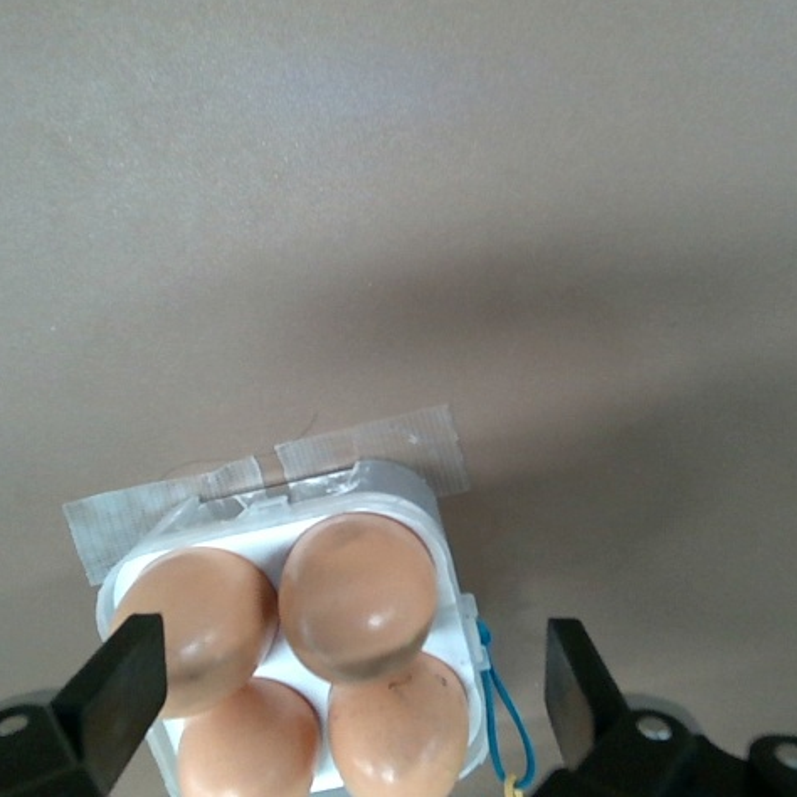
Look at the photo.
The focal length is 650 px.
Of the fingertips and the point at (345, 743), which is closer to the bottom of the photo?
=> the point at (345, 743)
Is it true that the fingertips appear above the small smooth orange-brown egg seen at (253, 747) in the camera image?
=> yes
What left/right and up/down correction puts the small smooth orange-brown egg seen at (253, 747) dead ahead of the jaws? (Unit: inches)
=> left: 1.2, then down: 1.5
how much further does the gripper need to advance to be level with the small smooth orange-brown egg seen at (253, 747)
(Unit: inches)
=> 0.4
